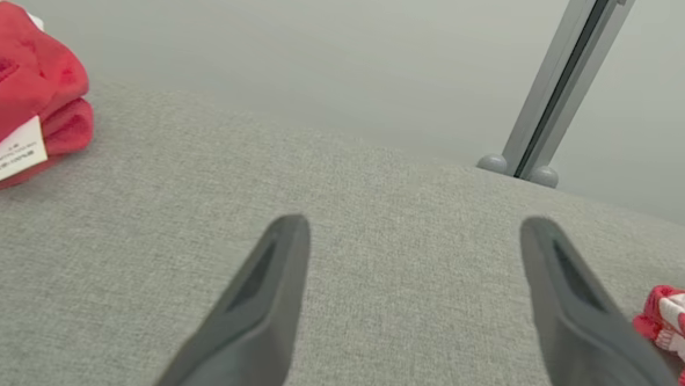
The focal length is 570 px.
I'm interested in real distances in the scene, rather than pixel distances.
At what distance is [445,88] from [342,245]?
1.415ft

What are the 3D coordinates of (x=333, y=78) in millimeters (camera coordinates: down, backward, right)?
(-140, -703, -9)

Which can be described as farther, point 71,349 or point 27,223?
point 27,223

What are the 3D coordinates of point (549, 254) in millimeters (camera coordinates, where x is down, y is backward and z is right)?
(10, -88, 34)

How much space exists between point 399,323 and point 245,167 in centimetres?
14.7

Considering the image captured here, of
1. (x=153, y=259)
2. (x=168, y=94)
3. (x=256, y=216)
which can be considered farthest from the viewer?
(x=168, y=94)

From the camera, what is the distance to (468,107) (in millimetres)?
701

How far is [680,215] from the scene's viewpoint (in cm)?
75.0

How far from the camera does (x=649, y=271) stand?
13.92 inches

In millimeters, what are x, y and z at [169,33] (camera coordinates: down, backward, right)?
(-187, -700, -198)

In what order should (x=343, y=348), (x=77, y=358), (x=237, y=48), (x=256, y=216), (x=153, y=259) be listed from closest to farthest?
(x=77, y=358) → (x=343, y=348) → (x=153, y=259) → (x=256, y=216) → (x=237, y=48)

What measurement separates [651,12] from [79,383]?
65.9cm

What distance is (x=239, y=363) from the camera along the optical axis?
7.7 centimetres

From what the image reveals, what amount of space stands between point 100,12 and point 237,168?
0.45m

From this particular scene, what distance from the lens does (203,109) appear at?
1.393 feet

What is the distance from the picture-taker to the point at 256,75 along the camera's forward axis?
71.5 centimetres

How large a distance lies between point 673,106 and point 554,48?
18.1 cm

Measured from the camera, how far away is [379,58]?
0.68 metres

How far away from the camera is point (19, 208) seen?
11.36 inches

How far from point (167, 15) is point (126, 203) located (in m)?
0.45

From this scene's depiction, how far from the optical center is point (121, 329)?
0.24 meters

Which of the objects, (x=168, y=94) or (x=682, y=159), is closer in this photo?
(x=168, y=94)

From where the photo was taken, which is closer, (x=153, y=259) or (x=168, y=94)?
(x=153, y=259)
